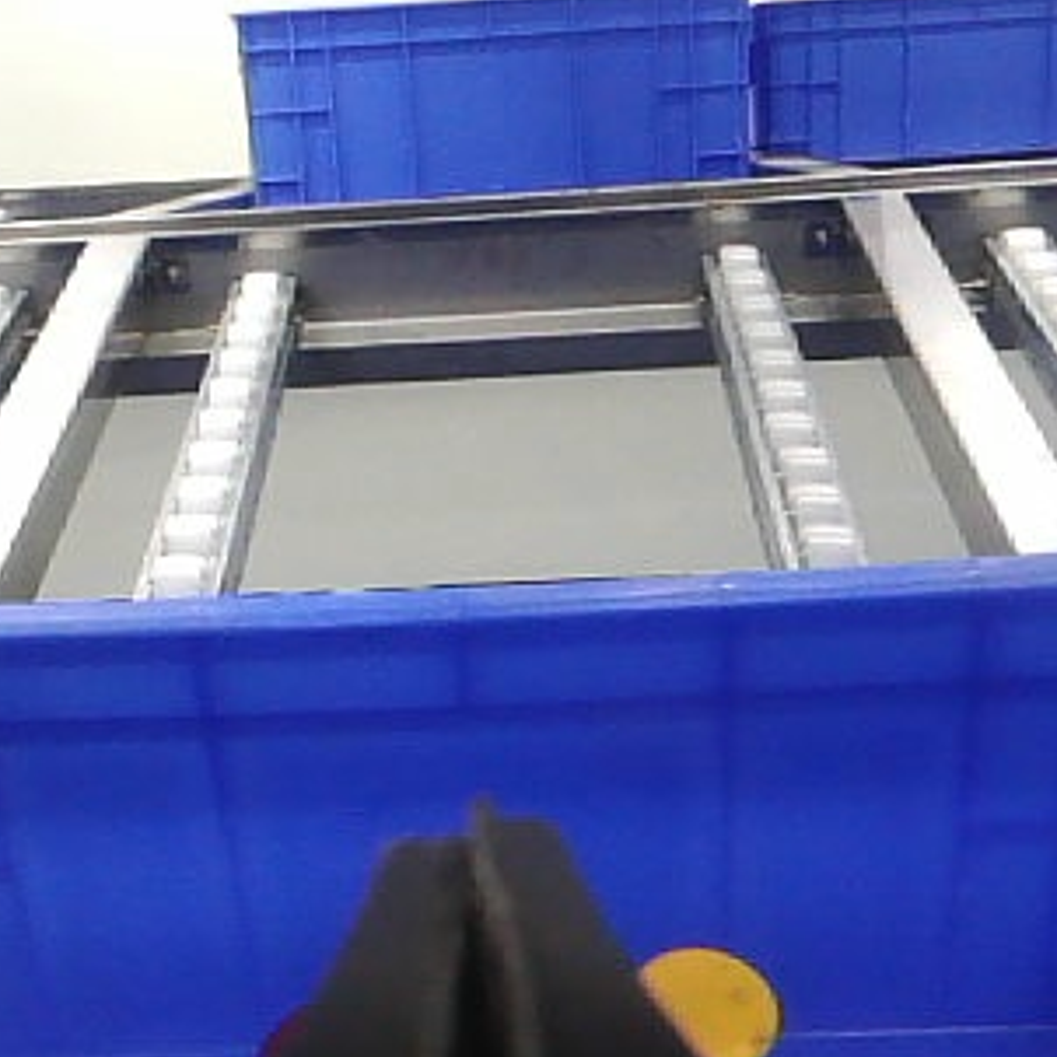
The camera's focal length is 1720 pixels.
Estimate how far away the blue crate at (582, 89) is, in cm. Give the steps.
True size ≈ 42.3 cm
Edge pixels: (251, 112), (747, 79)
Apparent size = √((747 − 251)² + (112 − 79)²) = 497 px
Distance from the camera = focal length × true size ÷ apparent size = 1720 × 42.3 ÷ 497 = 146.4 cm
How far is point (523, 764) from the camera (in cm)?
47.1
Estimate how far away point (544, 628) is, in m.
0.45
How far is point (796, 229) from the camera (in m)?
1.12
